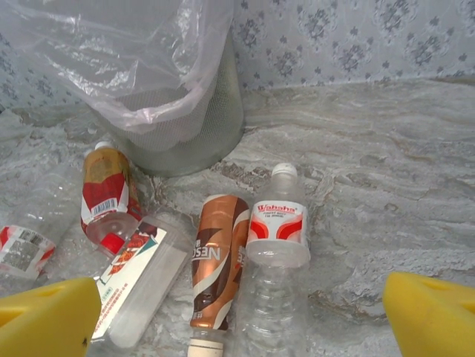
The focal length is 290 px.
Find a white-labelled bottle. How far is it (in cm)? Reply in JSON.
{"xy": [271, 309], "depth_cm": 29.8}
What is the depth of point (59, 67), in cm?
21.0
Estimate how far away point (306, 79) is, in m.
0.552
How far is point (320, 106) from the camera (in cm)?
49.1
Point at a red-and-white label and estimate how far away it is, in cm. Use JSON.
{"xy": [276, 219], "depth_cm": 29.4}
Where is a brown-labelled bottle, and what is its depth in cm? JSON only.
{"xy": [221, 238], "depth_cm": 29.6}
